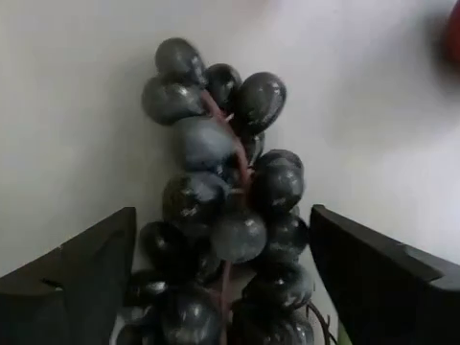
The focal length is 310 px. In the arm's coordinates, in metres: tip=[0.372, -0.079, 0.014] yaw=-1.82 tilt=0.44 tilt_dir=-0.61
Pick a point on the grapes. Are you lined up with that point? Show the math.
Grapes: pixel (220, 200)
Spot straight below the gripper: (229, 222)
Gap right in the picture ≈ -0.006 m
Gap up in the picture ≈ 0.008 m
Picture right, in the arm's axes = (cos(yaw), sin(yaw)) = (cos(-1.82), sin(-1.82)) = (-0.247, -0.969)
Picture up, in the arm's axes = (-sin(yaw), cos(yaw)) = (0.969, -0.247)
Move = gap right * picture right + gap up * picture up = -0.006 * (-0.247, -0.969) + 0.008 * (0.969, -0.247) = (0.009, 0.004) m
Goal = tip + move = (0.372, -0.079) + (0.009, 0.004) = (0.381, -0.075) m
Distance to move = sqrt(0.009^2 + 0.004^2) = 0.010 m
Lined up (within 0.02 m)? 0.010 < 0.02, so yes
